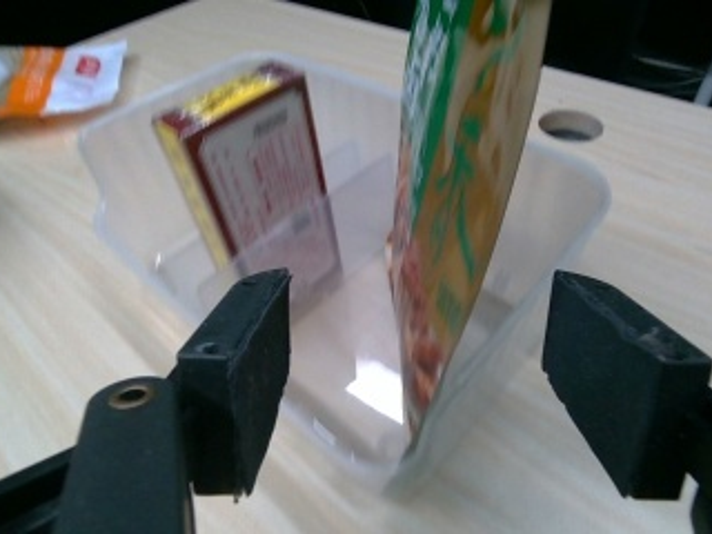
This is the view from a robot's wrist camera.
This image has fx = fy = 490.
Measured point to point, the box at (x=256, y=167) and the container wall at (x=123, y=156) are 0.12m apart.
Measured point to point, point (x=581, y=243) and point (x=608, y=130) are 0.25m apart.
Measured point to point, point (x=323, y=63) and point (x=92, y=381) are 0.38m apart.
Measured point to point, point (x=297, y=152) and point (x=107, y=292) are 0.17m apart.
From the camera's viewpoint, the farther of the container wall at (x=123, y=156) and point (x=254, y=170) is the container wall at (x=123, y=156).
The scene depth at the box at (x=256, y=167) is 0.20m.
